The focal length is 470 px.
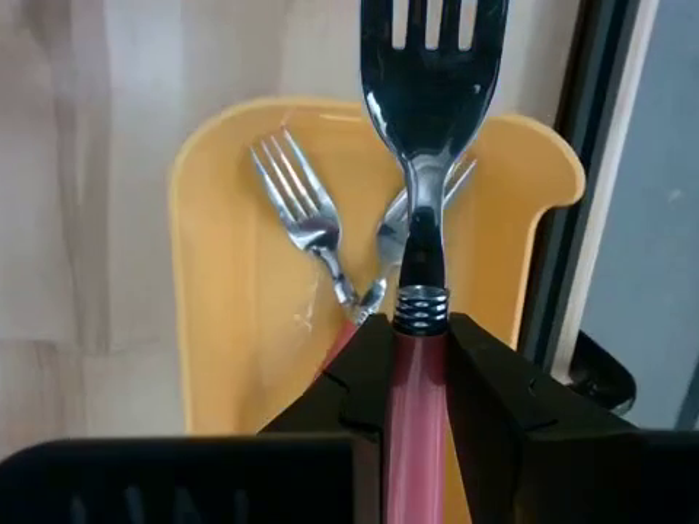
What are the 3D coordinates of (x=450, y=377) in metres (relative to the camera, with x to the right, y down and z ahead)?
(0.020, 0.022, 0.090)

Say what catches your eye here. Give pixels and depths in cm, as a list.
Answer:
- red-pink-handled metal fork [418,101]: 9.7 cm

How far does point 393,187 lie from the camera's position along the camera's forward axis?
237mm

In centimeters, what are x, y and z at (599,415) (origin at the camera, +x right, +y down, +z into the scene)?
(3.3, 2.0, 6.0)

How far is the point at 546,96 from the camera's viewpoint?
23.6 cm

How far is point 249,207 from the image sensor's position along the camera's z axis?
23.5 cm

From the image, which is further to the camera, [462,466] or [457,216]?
[457,216]

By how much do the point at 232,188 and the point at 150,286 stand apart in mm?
71

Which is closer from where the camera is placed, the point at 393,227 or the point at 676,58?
the point at 393,227

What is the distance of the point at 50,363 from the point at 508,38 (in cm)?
28.2

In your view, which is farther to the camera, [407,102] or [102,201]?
[102,201]

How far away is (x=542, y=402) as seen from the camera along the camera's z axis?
64 millimetres

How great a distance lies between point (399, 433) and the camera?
0.100 metres

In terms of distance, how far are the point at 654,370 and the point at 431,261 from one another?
5.052ft

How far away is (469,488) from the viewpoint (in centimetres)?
8.3

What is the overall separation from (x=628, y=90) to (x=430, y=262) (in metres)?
0.198

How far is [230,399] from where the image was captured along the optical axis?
0.756ft

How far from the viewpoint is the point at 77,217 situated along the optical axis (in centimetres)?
23.1
